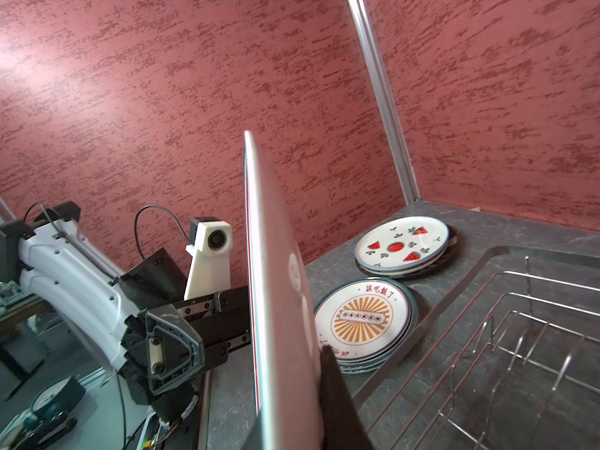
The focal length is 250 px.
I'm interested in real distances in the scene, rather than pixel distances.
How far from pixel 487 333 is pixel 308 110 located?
0.64 meters

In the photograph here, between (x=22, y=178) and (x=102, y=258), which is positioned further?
(x=22, y=178)

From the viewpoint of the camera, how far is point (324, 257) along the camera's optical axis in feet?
2.49

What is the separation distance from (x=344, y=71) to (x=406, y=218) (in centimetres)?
44.5

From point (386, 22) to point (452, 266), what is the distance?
1.978ft

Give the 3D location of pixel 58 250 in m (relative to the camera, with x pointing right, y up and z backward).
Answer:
(-0.337, -0.033, -0.358)

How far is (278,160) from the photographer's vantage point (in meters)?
0.74

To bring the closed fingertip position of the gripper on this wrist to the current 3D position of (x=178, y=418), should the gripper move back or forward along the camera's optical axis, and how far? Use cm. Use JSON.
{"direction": "back", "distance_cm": 2.7}

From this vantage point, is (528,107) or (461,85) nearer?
(528,107)

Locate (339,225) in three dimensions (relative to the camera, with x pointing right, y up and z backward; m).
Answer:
(0.129, 0.000, -0.831)

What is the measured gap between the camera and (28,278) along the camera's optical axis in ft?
1.21

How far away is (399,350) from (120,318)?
1.152ft

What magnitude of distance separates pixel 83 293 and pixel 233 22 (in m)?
0.65

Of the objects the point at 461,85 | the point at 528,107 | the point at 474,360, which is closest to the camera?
the point at 474,360

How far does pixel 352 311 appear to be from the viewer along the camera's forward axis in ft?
1.56

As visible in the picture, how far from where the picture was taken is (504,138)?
1.685ft

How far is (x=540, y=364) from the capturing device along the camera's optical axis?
0.29m

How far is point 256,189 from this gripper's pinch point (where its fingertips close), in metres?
0.06

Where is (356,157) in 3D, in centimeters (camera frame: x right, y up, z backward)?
(18.1, 20.2, -80.2)

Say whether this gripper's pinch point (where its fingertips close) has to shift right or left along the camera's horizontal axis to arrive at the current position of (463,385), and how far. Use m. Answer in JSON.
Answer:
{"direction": "right", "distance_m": 0.201}

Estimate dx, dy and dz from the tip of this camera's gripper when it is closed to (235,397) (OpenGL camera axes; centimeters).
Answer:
(-11.3, -23.5, -35.5)

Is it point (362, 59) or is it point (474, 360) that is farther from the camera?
point (362, 59)

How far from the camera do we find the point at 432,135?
0.69m

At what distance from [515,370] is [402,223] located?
0.39 metres

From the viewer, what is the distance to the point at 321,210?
805 millimetres

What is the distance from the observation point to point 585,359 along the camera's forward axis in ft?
0.93

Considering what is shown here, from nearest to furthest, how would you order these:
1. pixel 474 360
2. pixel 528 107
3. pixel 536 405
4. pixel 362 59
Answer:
pixel 536 405, pixel 474 360, pixel 528 107, pixel 362 59
